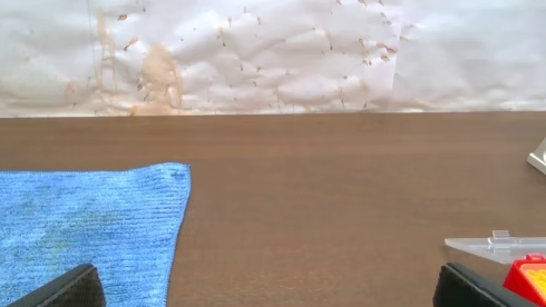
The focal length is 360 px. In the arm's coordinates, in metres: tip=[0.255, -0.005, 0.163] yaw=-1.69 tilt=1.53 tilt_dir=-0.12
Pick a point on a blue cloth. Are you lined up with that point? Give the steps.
Blue cloth: at (8, 226)
Spot straight below the gripper: below the image
Gap right in the image ~ -0.264 m
Gap up in the image ~ 0.199 m
Image right, in the arm's axes = (cos(yaw), sin(yaw)) = (cos(-1.69), sin(-1.69)) = (-0.119, -0.993)
Image up, in the arm's axes = (-sin(yaw), cos(yaw)) = (0.993, -0.119)
Move = gap right * image right + gap up * image up = -0.264 * (-0.119, -0.993) + 0.199 * (0.993, -0.119) = (0.229, 0.238) m
New position = tip + move = (0.255, -0.005) + (0.229, 0.238) = (0.484, 0.233) m
Distance to move = sqrt(0.229**2 + 0.238**2) = 0.330 m
Lined up (within 0.02 m)? 0.330 >= 0.02, so no
